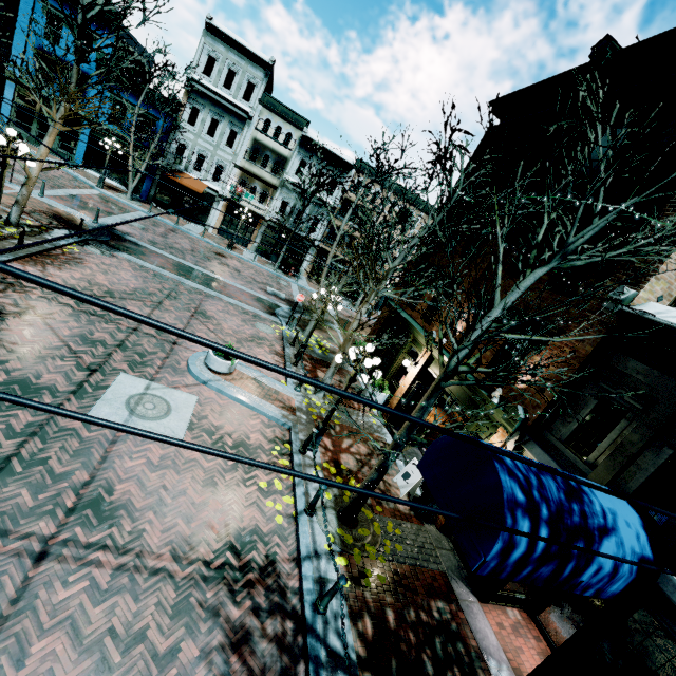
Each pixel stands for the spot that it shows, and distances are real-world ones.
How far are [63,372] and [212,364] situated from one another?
3.77 metres

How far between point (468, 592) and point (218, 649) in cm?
607

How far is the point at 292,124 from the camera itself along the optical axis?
28.8m

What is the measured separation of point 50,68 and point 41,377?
30.4 meters

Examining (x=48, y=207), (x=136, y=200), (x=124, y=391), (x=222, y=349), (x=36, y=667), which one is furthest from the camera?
(x=136, y=200)

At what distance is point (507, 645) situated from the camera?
293 inches

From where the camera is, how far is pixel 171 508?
6.54 m

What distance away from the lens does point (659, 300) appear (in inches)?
289

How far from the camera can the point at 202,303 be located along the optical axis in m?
15.9

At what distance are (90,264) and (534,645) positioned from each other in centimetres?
1877

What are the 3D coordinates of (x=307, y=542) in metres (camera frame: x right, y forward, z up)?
(-0.64, 7.18, -4.34)

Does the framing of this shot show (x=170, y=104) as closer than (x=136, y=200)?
Yes

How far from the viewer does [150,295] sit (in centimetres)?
1404

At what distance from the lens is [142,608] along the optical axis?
499cm

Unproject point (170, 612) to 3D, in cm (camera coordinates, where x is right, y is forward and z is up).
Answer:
(-254, 512, -416)

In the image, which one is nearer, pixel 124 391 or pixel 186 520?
pixel 186 520

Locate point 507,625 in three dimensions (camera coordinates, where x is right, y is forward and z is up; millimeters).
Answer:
(3964, 7902, -6729)

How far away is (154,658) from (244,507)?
9.44 ft

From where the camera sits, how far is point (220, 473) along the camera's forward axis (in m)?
7.83

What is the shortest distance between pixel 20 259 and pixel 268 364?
49.5 feet

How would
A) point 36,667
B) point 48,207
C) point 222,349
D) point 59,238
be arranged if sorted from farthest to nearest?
point 48,207 → point 36,667 → point 59,238 → point 222,349

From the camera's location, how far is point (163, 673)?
4.51m

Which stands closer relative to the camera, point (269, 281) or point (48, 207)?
point (48, 207)
